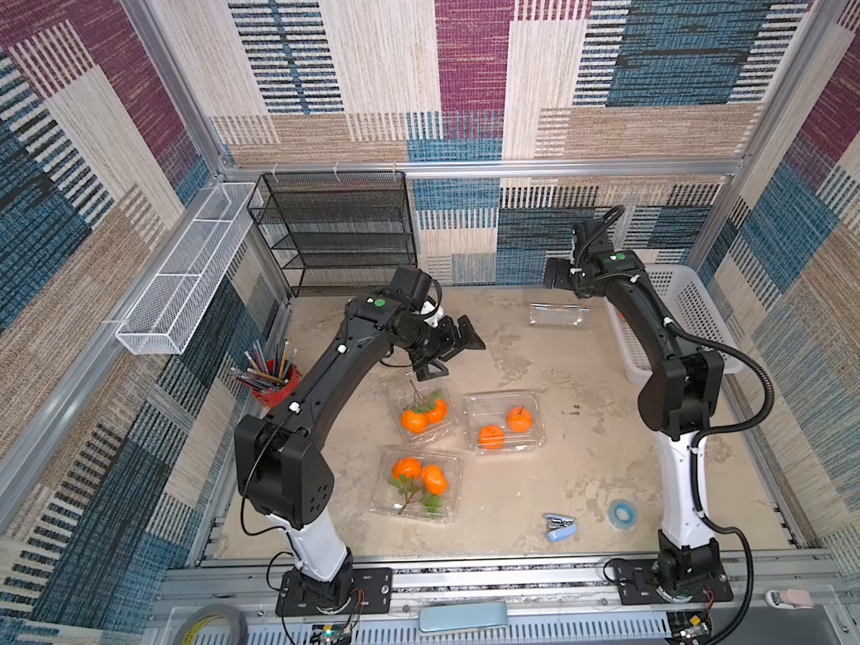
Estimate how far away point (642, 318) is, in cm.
64.7
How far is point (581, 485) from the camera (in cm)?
87.0
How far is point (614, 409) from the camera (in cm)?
97.8
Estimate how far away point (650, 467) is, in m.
0.890
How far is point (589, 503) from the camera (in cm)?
84.7
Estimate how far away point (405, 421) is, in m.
0.891
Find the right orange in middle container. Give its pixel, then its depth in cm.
(519, 419), 91.3 cm
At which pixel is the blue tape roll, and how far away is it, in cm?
(622, 515), 83.0 cm
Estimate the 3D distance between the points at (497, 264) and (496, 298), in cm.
10.1
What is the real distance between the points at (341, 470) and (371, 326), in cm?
47.1
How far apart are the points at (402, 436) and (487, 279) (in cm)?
57.0
